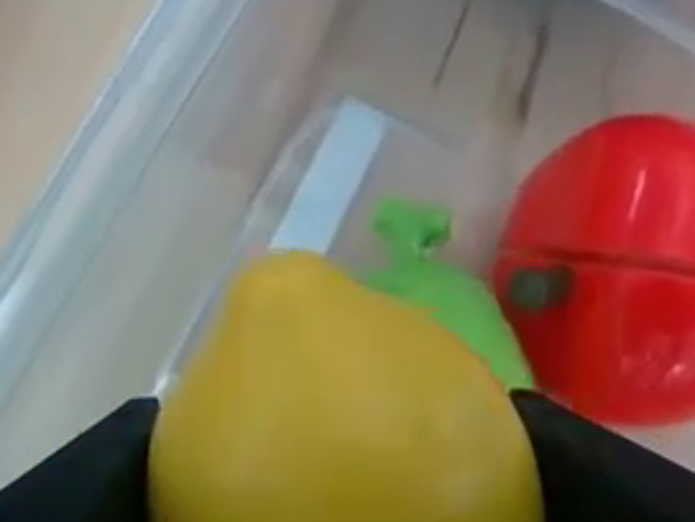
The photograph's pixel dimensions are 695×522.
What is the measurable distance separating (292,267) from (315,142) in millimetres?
109

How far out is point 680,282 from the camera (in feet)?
0.492

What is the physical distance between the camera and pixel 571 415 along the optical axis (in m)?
0.101

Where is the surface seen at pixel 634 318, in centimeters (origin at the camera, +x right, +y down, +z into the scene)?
(5.0, 1.0, 15.1)

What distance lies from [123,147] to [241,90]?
79 mm

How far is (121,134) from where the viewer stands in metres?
0.118

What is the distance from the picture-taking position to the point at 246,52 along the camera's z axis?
0.647 ft

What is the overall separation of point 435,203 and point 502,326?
49 mm

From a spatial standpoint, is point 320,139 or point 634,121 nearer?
point 634,121

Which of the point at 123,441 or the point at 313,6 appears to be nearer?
the point at 123,441

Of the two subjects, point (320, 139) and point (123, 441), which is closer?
point (123, 441)

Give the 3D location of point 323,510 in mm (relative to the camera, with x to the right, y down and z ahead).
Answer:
(-2, 23, 77)

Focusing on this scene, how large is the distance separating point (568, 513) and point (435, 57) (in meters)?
0.141

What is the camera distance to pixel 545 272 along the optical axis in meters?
0.162

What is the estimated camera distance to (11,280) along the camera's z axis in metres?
0.111

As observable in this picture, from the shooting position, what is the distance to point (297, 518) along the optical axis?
77mm

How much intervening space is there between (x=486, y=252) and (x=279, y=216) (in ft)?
0.163

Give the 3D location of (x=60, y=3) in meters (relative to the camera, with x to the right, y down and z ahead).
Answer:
(-0.068, -0.060, 0.190)

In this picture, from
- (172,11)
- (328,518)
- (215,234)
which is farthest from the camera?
(215,234)

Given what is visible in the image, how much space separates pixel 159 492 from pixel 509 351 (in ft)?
0.284

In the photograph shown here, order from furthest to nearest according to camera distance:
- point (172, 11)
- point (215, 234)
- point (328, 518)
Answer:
point (215, 234) → point (172, 11) → point (328, 518)

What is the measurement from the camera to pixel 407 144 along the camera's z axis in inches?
7.92

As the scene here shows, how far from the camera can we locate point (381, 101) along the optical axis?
0.202m
